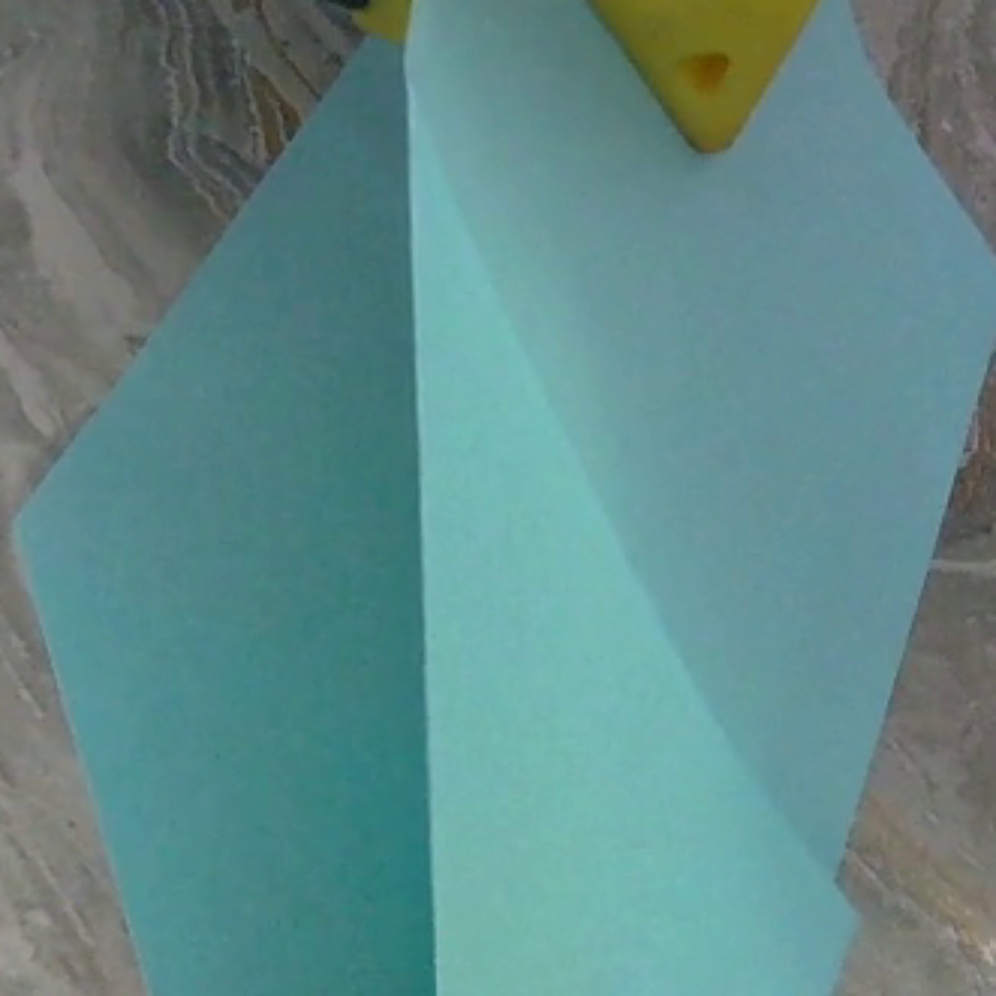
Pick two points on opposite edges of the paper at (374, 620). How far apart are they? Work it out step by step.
Real size ~ 10.0 cm
Endpoints: (22, 536), (873, 740)
Size in pixels = sqrt((873 - 22)**2 + (740 - 536)**2) = 875 px
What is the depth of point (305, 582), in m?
0.127
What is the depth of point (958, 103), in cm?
18.4
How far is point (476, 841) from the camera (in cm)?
8.8
